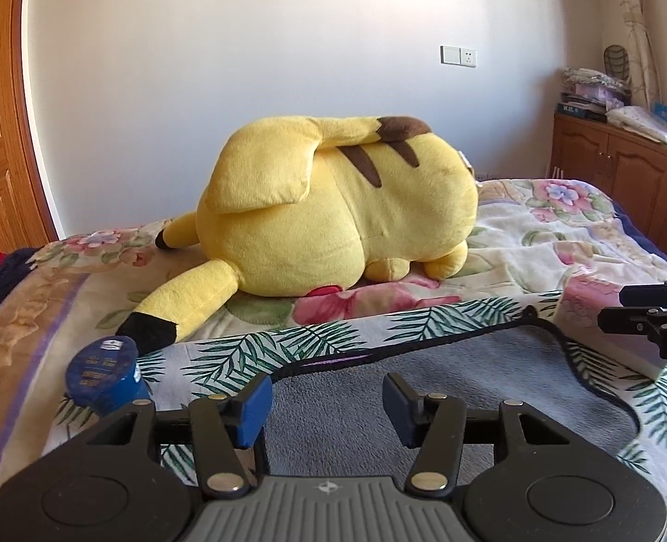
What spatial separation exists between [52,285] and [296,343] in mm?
432

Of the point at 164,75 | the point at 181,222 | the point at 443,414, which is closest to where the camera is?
the point at 443,414

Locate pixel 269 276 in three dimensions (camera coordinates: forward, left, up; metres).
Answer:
(0.387, 0.072, -0.006)

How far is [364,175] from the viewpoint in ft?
1.361

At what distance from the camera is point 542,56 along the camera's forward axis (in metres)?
1.189

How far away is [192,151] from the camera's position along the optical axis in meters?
1.267

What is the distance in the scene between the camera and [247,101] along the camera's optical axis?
3.971 feet

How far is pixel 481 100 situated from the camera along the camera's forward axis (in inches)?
51.34

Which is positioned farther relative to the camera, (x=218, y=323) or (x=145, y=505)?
(x=218, y=323)

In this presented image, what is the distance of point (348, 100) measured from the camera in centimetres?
126.4

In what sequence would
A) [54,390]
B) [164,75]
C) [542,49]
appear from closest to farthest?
[54,390], [164,75], [542,49]

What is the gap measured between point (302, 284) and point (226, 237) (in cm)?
10.3

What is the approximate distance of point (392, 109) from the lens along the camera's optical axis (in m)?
1.301

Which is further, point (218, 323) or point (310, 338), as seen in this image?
point (218, 323)

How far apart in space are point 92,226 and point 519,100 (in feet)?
6.798

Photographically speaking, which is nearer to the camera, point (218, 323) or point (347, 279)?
point (218, 323)

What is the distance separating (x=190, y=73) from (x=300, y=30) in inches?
17.77

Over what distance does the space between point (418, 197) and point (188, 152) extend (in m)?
1.168

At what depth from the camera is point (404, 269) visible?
1.476ft

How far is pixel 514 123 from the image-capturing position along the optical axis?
1.360 metres

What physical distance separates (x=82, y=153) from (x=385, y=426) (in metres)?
1.594

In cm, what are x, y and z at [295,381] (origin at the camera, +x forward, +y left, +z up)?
(27.2, 3.1, -9.0)

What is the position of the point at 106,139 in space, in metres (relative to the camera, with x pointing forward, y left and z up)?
(1.152, 0.948, 0.579)
